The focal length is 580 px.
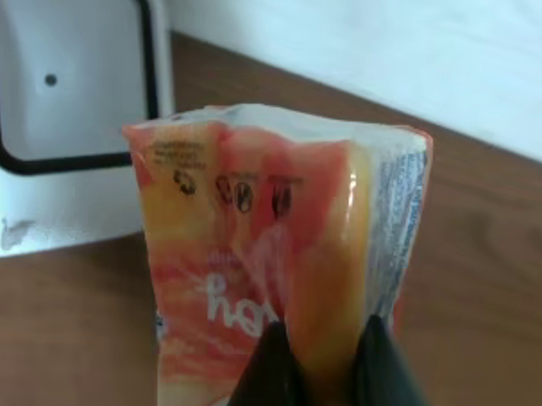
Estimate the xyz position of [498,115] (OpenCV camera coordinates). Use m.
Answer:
(0.178, -0.068, 0.436)

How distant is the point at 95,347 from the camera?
0.301 meters

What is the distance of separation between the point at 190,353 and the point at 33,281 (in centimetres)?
20.4

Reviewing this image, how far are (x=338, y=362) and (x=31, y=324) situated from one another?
24.5 cm

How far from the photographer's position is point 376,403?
0.068m

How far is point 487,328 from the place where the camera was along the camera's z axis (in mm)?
434

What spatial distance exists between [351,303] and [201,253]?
0.036m

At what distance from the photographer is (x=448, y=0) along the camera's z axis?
312mm

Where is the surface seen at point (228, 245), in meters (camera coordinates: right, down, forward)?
(-0.007, 0.007, 0.101)

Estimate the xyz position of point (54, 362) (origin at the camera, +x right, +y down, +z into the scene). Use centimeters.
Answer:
(-10.2, 7.5, 29.1)

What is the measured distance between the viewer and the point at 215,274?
0.106 metres

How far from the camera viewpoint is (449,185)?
0.453 m

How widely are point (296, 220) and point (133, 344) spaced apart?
0.820ft

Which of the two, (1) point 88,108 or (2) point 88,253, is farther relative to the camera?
(2) point 88,253

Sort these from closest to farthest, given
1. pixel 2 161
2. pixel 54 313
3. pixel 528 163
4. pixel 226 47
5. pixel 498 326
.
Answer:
pixel 2 161 → pixel 54 313 → pixel 226 47 → pixel 498 326 → pixel 528 163

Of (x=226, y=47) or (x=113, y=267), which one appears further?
(x=226, y=47)

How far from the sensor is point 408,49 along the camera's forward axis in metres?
0.360

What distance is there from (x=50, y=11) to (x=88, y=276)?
13.3cm

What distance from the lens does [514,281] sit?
0.462 m

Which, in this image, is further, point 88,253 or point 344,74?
point 344,74

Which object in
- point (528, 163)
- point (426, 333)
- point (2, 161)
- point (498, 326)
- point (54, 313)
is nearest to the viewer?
point (2, 161)

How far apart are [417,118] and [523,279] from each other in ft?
0.523

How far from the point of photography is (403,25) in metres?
0.338
